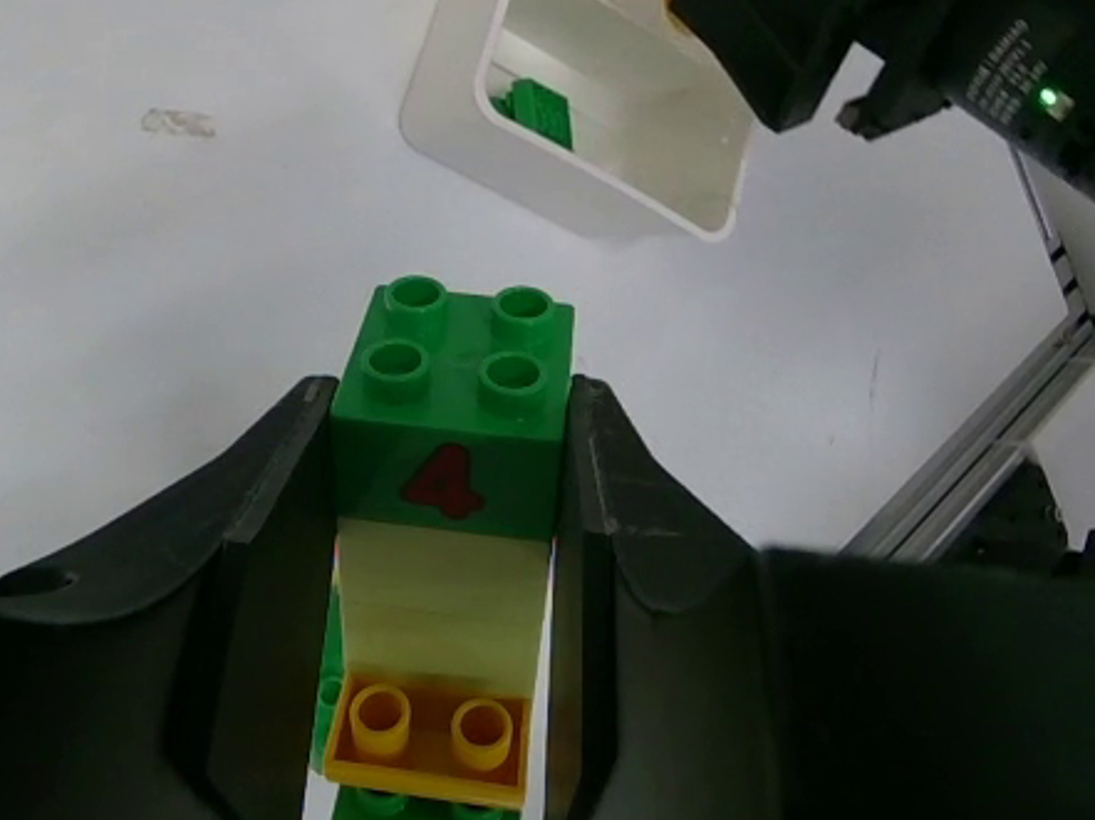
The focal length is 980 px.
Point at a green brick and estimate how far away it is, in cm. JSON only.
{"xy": [449, 410], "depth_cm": 13.0}
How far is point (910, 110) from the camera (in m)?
0.33
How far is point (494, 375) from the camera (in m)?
0.13
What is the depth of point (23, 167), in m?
0.38
